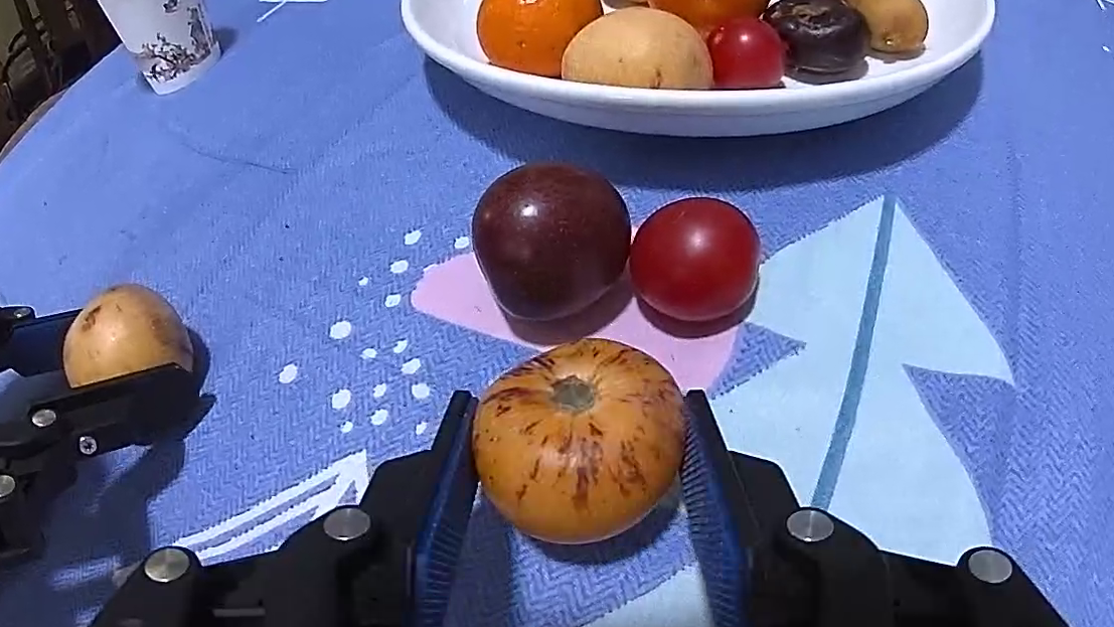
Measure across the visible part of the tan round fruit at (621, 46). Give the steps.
Physical span ~ 4.3 cm
Opposite edges: (568, 45), (708, 49)
Span in pixels = sqrt((708 - 568)**2 + (49 - 45)**2) = 140 px
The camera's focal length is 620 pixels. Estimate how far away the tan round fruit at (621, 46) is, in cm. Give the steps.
Depth = focal length * physical span / span in pixels = 620 * 4.3 / 140 = 19.0 cm
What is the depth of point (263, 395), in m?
0.158
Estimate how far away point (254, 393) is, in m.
0.159
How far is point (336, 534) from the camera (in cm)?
7.2
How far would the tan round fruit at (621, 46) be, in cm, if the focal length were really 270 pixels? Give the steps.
Depth = focal length * physical span / span in pixels = 270 * 4.3 / 140 = 8.3 cm
